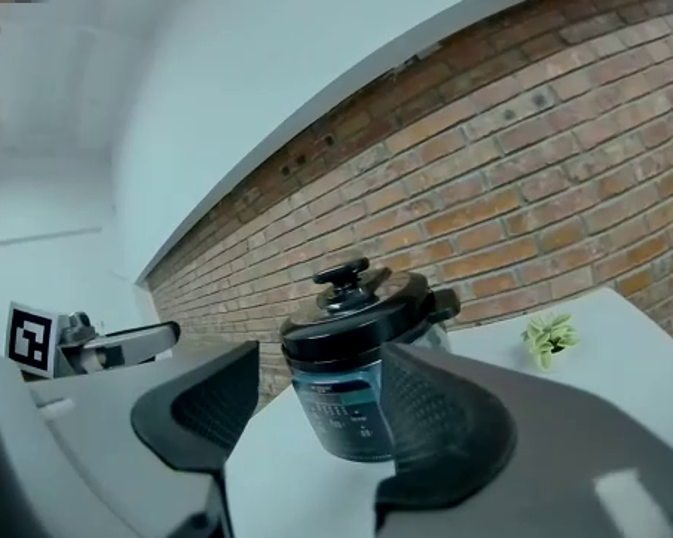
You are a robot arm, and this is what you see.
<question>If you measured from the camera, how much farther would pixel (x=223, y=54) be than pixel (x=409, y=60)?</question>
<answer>9.6cm</answer>
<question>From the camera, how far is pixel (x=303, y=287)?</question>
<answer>79.6cm</answer>
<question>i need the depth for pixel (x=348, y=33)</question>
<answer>34.4cm</answer>
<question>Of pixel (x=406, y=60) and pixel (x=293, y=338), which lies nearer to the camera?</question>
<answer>pixel (x=293, y=338)</answer>
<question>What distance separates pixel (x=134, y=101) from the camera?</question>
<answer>105.0cm</answer>
